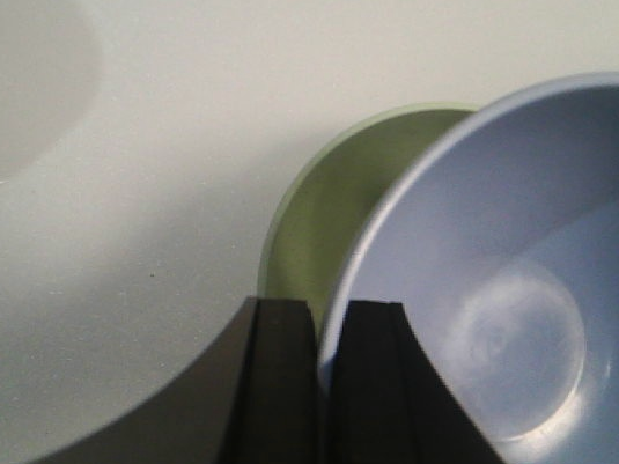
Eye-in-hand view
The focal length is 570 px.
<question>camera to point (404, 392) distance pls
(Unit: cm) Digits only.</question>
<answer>8.7</answer>
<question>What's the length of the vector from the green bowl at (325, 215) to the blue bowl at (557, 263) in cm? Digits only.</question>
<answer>8.5</answer>
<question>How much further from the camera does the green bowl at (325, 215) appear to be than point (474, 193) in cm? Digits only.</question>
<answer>7.5</answer>
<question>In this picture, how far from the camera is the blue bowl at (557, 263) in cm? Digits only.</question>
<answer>16.0</answer>
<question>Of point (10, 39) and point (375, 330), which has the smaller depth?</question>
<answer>point (375, 330)</answer>
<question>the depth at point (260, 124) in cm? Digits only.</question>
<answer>24.9</answer>
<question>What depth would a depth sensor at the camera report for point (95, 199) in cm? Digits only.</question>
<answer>23.8</answer>
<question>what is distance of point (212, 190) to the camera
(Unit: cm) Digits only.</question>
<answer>24.3</answer>
